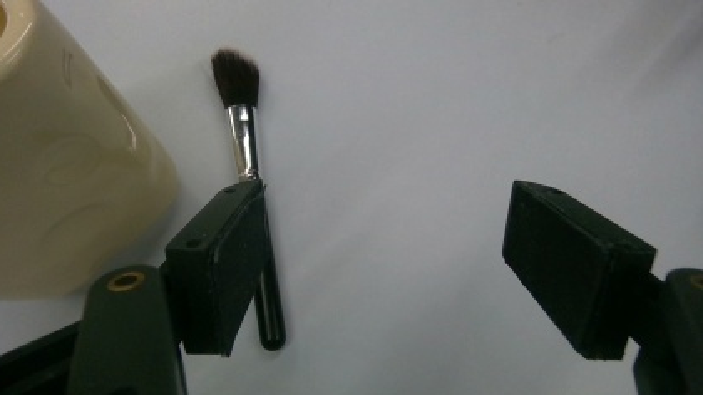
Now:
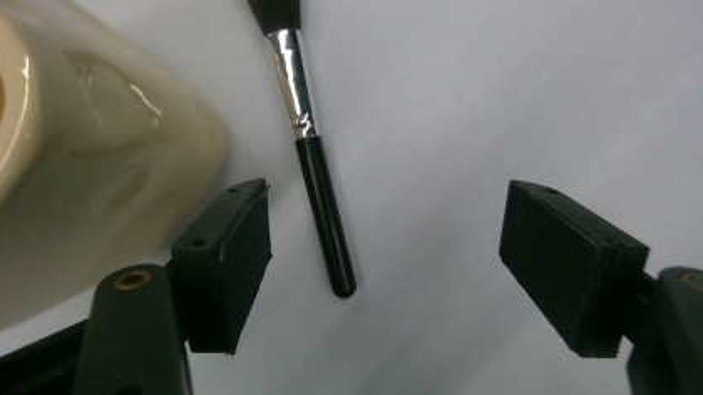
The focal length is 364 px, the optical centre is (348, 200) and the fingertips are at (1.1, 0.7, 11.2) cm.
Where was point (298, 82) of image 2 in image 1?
[251, 144]
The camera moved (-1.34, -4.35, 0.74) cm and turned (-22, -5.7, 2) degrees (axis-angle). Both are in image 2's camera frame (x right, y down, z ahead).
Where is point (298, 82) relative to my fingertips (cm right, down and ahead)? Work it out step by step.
In image 1: (251, 144)
Lens distortion: small
Corrected for the turn = (251, 144) rotated by (22, 5.7, -2) degrees = (273, -10)
Shift in y = -10 − 82 = -92 px
Pixels from centre = -10 − 200 = -210 px
Depth = (focal length × move down − pixels from centre × move ahead) ÷ shift = (364 × (-4.35) − (-210) × 0.74) ÷ (-92) = (-1583.4 − (-155.4)) ÷ (-92) = -1428 ÷ (-92) = 15.5 cm
Right of the camera = (x − centre x) × depth ÷ focal length = (298 − 348) × 15.5 ÷ 364 = -2.1 cm
Down from the camera = (y − centre y) × depth ÷ focal length = (82 − 200) × 15.5 ÷ 364 = -5.0 cm
Offset = (right, down, depth) − fingertips = (-2.1, -5.0, 15.5) − (1.1, 0.7, 11.2) = (-3.2, -5.7, 4.3) cm
Is that point where the fingertips would close? no
